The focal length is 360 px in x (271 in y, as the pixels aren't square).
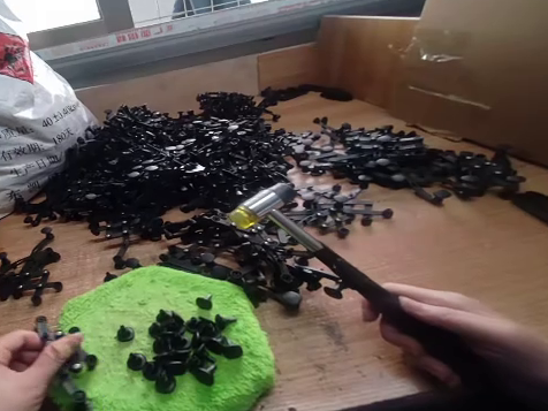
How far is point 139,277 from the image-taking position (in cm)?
36.6

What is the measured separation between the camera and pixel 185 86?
82.6cm

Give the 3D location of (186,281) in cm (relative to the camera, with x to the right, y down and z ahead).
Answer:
(-8.6, 10.2, 36.6)

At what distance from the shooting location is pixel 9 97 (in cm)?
41.8

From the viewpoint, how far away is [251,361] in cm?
30.1

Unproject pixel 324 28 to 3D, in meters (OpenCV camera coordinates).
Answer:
(0.108, -0.532, 0.886)

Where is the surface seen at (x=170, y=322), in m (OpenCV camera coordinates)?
(-0.088, 0.137, 0.315)

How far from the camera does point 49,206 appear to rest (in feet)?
1.628

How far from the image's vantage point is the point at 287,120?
76.7 centimetres

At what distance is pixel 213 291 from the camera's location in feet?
1.173

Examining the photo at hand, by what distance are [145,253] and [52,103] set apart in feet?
1.143

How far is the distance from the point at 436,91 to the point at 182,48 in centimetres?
48.6

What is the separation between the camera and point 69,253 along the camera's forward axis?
0.426 meters

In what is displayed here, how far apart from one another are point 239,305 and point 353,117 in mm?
575

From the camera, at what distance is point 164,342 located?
0.987 ft

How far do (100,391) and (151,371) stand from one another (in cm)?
4.5

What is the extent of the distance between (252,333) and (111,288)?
0.145m
